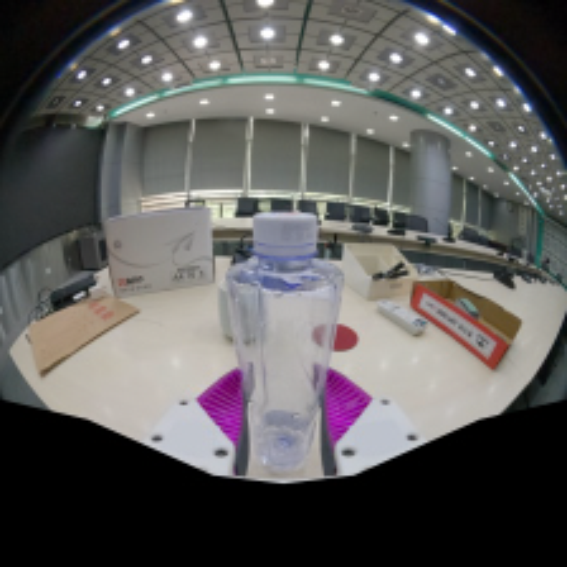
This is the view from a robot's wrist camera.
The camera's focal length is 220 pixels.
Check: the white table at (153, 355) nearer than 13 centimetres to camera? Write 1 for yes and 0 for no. 0
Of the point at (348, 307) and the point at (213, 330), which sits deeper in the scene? The point at (348, 307).
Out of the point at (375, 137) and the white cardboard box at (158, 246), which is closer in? The white cardboard box at (158, 246).
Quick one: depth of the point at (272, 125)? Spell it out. Four hundred twenty-six centimetres.
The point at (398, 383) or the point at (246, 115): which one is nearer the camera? The point at (398, 383).
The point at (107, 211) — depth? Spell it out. Three hundred twenty-two centimetres.
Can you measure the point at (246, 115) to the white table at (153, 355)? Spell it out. Five hundred thirty-two centimetres.
